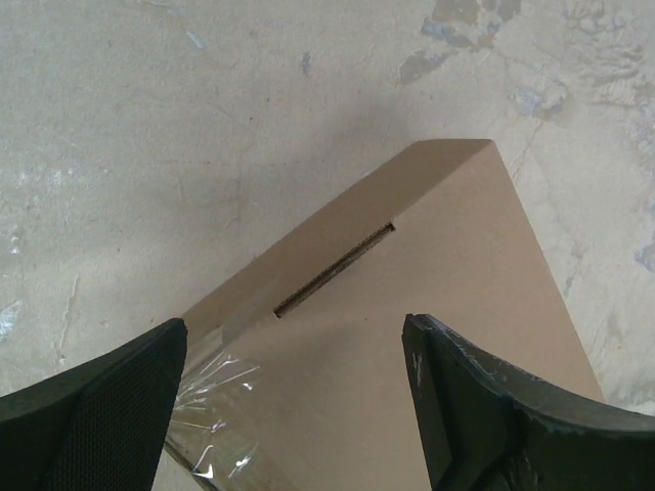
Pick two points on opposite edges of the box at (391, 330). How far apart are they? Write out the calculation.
Physical size ≈ 18.3 cm
Edges: (170, 444), (541, 254)
Apparent size = sqrt((541 - 170)^2 + (444 - 254)^2) = 417 px
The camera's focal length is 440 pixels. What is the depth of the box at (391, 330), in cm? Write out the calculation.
Distance from the camera = focal length * physical size / apparent size = 440 * 18.3 / 417 = 19.3 cm
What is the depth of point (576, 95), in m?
0.279
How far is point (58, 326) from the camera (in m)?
0.203
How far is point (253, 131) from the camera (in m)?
0.215
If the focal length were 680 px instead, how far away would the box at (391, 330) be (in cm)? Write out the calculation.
Distance from the camera = focal length * physical size / apparent size = 680 * 18.3 / 417 = 29.8 cm
